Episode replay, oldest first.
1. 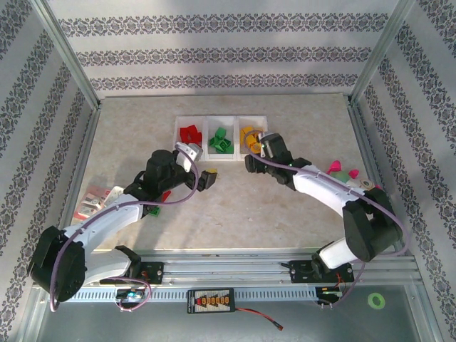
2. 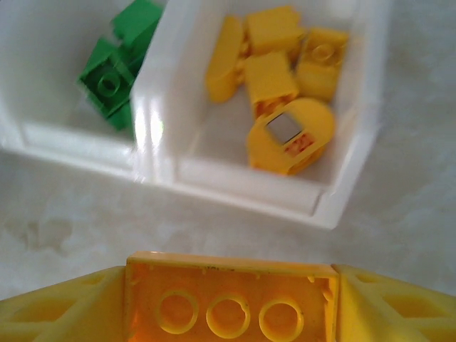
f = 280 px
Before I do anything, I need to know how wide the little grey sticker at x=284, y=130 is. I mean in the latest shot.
0.7 in

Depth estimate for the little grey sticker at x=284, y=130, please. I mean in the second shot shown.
7.4 in

